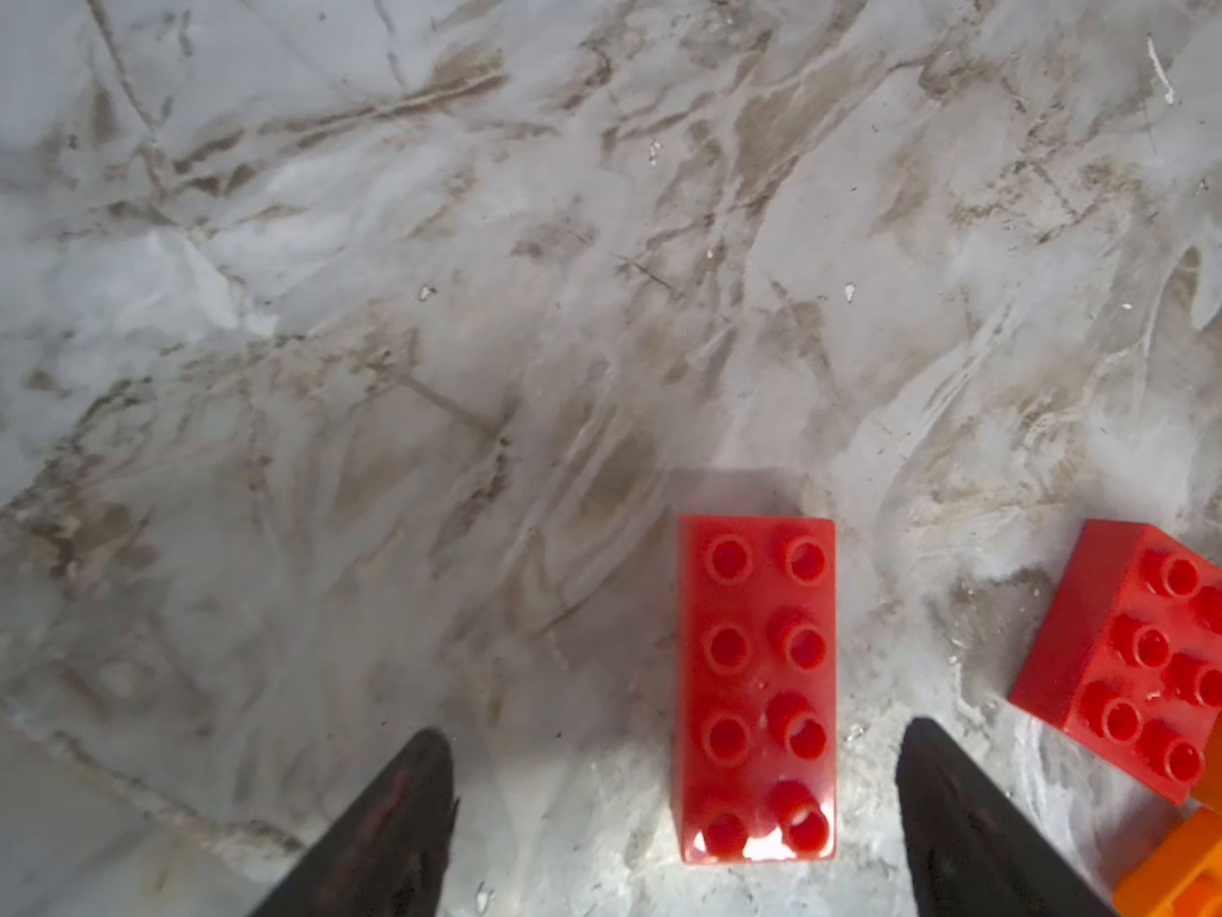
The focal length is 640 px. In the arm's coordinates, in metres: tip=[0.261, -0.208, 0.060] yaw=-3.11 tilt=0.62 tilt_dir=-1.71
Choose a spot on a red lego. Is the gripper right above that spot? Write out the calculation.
Red lego: pixel (1150, 624)
Spot straight below the gripper: (639, 675)
Offset right in the picture ≈ 0.109 m
Offset up in the picture ≈ 0.012 m
Picture right, in the arm's axes = (cos(yaw), sin(yaw)) = (cos(-3.11), sin(-3.11)) = (-1.000, -0.032)
Picture up, in the arm's axes = (-sin(yaw), cos(yaw)) = (0.032, -1.000)
Move = offset right × picture right + offset up × picture up = 0.109 × (-1.000, -0.032) + 0.012 × (0.032, -1.000) = (-0.109, -0.015) m
Target = tip + move = (0.261, -0.208) + (-0.109, -0.015) = (0.152, -0.223) m
Distance to move = √((-0.109)² + (-0.015)²) = 0.110 m
Lined up (within 0.02 m)? 0.110 ≥ 0.02, so no
